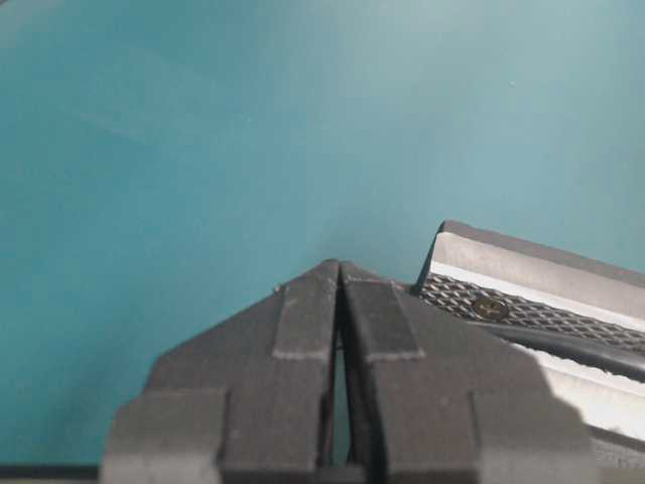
How far from the camera would you say the spot at (15,85) is? (in meters) Just the number.

0.29

So which is further, the spot at (543,21) or the spot at (121,393)?

spot at (543,21)

the depth at the spot at (53,252)? (in meters) Just the number.

0.23

The spot at (54,223) — depth? (in meters) Just the number.

0.24

What's the distance to the spot at (271,98) from the camera position? (in meters) Just the number.

0.30

How far is the spot at (67,98) from where the picture was taken? (in meters) Just the number.

0.28

how far between the spot at (53,252) and the spot at (15,85)
(in meters) Just the number.

0.10

